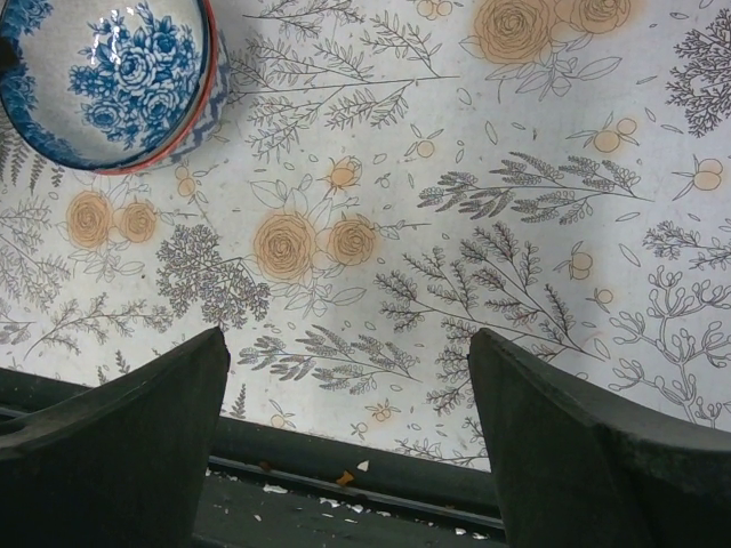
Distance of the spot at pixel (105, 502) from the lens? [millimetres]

Roughly 75 millimetres from the viewpoint.

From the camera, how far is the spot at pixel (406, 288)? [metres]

About 0.272 metres.

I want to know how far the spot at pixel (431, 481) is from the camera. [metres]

It's roughly 0.271 metres from the lens.

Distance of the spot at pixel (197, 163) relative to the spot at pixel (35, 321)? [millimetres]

About 168 millimetres apart.

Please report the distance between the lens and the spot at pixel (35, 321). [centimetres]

Close to 34.1 centimetres.

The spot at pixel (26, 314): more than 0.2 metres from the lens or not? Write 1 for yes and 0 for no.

1

